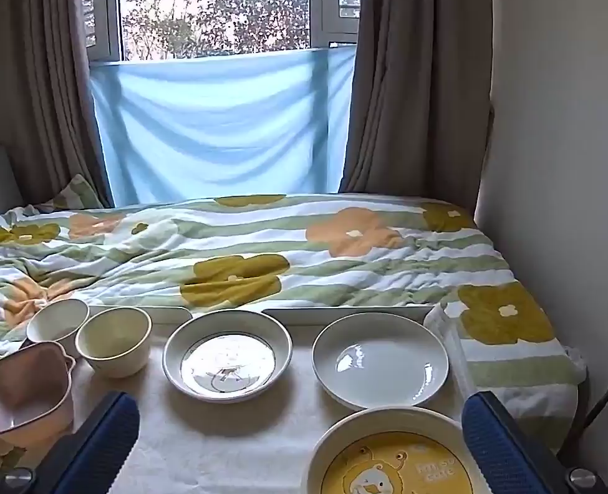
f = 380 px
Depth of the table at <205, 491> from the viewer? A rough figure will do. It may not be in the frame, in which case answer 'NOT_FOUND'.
approximately 34 cm

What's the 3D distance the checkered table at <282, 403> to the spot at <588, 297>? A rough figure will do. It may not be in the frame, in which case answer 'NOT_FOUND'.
NOT_FOUND

